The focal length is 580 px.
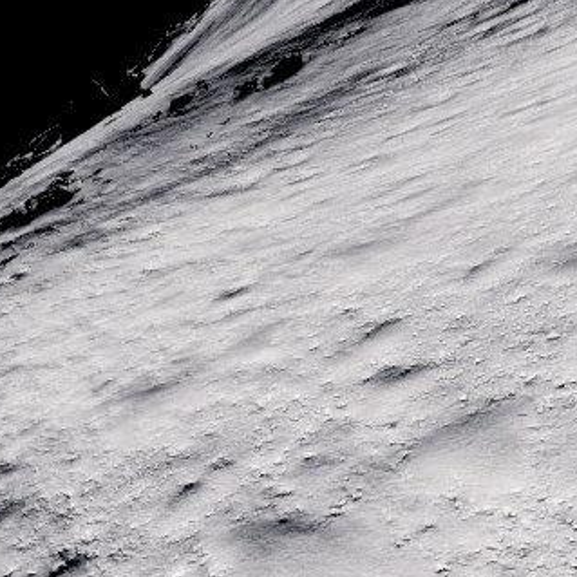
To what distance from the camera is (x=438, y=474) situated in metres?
4.54

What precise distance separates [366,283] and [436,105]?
10874 mm

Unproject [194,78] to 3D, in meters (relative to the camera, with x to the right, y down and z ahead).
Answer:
(-7.43, -16.25, 43.64)

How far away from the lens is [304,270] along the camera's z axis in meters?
10.0

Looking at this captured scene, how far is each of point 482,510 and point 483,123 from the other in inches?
434

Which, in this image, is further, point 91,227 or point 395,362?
point 91,227

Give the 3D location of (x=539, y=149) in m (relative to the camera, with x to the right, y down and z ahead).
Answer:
(4.09, -2.34, 10.30)

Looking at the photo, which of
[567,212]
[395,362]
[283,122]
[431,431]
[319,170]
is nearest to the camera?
[431,431]

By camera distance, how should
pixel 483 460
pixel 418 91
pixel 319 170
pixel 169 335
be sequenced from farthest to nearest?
pixel 418 91
pixel 319 170
pixel 169 335
pixel 483 460

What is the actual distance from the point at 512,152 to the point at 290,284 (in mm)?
4643

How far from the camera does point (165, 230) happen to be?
18.2 m

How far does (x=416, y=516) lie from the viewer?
4269 mm

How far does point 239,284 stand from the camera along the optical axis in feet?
35.6

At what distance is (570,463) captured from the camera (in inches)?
162

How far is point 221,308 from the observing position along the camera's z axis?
1014 cm

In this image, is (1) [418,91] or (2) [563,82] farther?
(1) [418,91]

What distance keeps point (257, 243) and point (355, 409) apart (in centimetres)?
763

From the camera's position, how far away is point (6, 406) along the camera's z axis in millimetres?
10404

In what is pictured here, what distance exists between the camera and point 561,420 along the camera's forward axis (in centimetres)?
451

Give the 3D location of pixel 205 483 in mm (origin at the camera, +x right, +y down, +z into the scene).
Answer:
(-853, 1922, 5711)

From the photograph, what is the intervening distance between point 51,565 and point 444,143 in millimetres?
11446

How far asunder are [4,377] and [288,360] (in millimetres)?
7966

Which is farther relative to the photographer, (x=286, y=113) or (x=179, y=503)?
(x=286, y=113)
